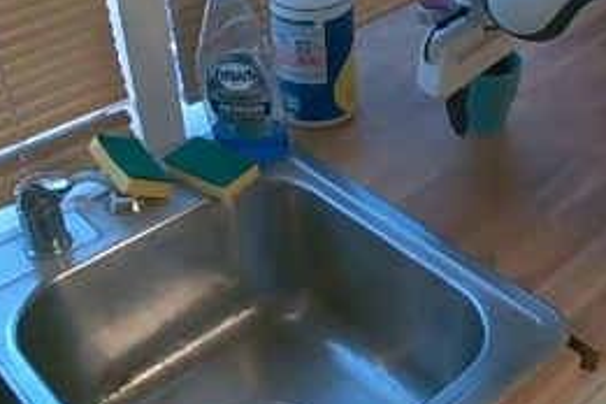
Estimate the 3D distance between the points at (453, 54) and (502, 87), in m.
0.161
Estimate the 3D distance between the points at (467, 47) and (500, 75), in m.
0.127
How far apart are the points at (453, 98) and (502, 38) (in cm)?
9.1
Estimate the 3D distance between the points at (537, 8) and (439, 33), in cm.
16.7
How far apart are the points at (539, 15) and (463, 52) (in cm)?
18.1
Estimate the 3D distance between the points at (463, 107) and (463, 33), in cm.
11.9
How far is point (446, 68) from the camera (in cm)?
102.6
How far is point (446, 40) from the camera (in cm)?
101.5
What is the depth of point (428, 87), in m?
1.044
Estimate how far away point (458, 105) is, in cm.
110.1
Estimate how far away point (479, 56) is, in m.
1.068
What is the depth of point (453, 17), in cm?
102.0
